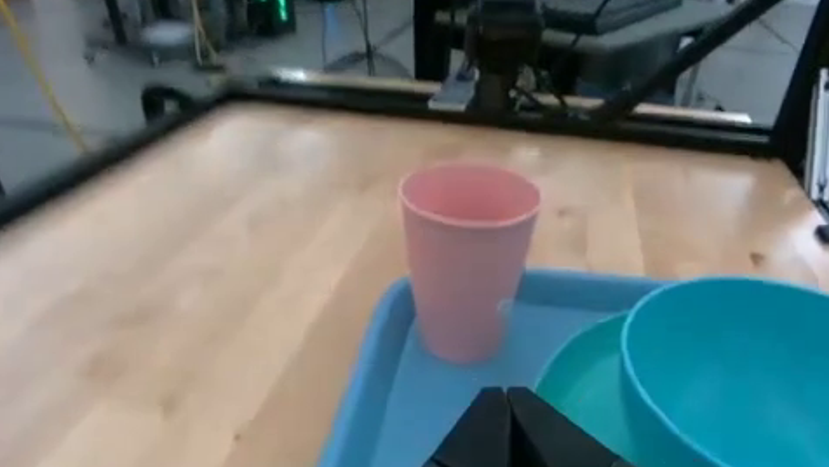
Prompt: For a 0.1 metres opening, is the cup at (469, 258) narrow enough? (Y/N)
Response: Y

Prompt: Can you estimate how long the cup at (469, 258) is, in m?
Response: 0.119

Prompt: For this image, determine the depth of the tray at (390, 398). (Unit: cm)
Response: 32.4

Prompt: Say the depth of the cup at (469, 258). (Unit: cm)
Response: 29.7

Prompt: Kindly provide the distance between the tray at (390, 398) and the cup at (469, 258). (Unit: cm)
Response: 9.3

